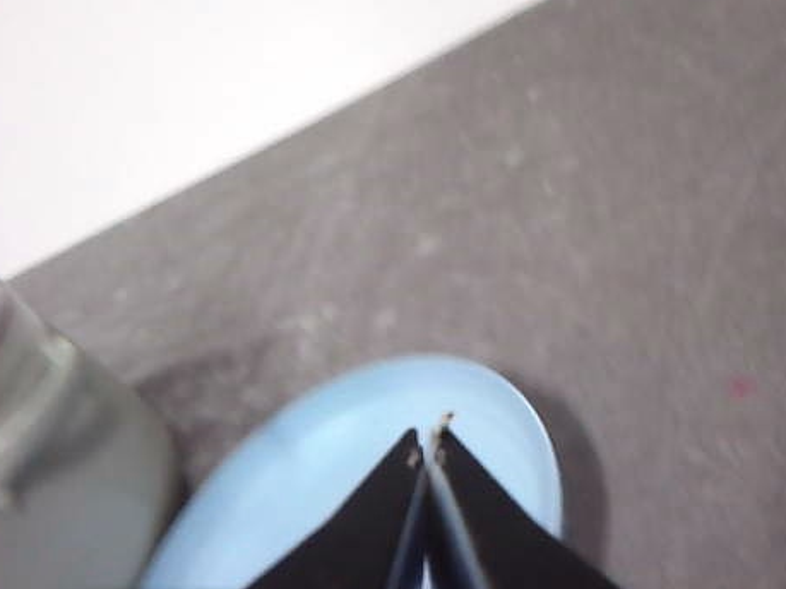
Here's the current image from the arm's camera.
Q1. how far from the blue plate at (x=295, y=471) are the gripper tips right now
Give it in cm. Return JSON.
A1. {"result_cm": 25.8}

